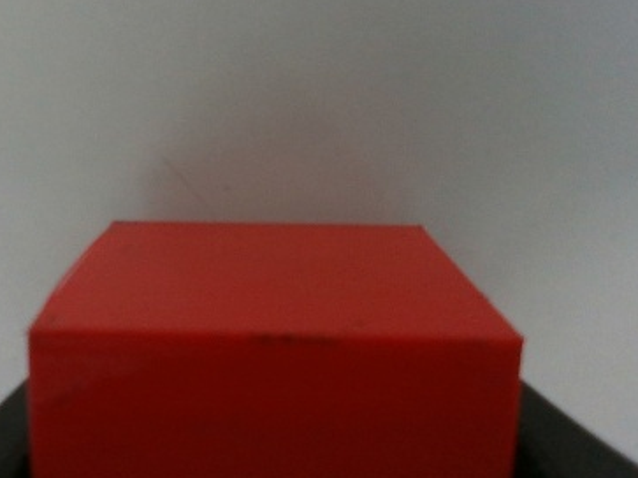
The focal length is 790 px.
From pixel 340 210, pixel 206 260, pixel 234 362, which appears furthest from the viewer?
pixel 340 210

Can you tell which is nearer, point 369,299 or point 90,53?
point 369,299

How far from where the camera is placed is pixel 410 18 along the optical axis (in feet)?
0.404

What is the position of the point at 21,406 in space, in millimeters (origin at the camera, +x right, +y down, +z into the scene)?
(-37, 21, 98)

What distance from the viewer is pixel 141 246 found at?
0.113m

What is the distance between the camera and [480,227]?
0.132 meters

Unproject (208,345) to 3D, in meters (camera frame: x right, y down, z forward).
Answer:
(-0.011, 0.011, 0.081)

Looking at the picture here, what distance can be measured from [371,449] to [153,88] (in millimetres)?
66

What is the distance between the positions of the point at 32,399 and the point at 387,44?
7.5 centimetres

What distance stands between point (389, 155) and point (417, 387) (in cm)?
5.1

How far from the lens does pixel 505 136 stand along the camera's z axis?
0.129 m

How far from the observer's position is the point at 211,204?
12.7 centimetres

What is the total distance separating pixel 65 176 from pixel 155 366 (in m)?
0.054

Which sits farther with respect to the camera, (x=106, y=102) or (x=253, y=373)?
(x=106, y=102)

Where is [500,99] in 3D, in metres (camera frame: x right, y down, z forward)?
(0.028, -0.022, 0.128)

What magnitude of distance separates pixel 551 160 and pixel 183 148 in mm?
58

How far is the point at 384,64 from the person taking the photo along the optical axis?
0.125 metres

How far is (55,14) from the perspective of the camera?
0.117 meters

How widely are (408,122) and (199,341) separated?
6.1 centimetres

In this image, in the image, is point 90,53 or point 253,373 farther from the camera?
point 90,53

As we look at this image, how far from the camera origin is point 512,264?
0.440 ft

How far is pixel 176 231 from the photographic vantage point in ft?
0.408

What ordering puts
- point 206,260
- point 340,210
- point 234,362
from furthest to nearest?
point 340,210
point 206,260
point 234,362
